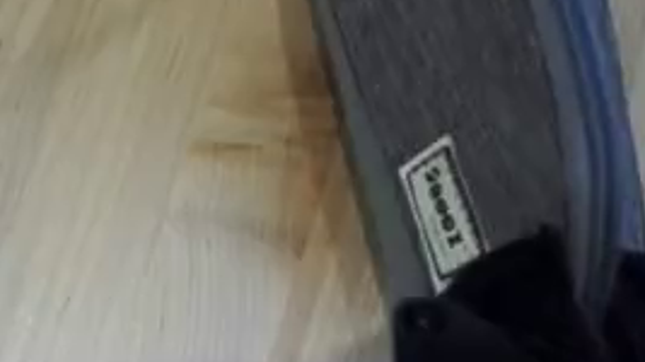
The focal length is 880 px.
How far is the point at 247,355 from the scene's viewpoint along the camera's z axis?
274mm

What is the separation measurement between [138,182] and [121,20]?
0.058 metres

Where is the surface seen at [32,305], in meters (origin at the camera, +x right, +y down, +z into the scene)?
(-0.090, 0.039, 0.278)

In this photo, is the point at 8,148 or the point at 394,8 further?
the point at 8,148

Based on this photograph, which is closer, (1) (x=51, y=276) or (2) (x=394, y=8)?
(2) (x=394, y=8)

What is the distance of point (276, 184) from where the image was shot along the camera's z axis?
0.290 m

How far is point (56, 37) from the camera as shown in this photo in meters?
0.304

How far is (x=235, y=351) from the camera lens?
274mm

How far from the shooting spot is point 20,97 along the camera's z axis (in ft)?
0.975

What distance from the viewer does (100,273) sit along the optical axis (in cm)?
28.1

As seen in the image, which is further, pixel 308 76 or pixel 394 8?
pixel 308 76

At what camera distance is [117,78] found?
30.0 cm

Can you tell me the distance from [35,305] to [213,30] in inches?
4.24

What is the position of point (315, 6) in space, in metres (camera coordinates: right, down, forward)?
(-0.002, -0.057, 0.293)

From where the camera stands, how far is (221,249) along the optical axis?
0.283 metres

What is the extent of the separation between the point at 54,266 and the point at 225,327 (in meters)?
0.057
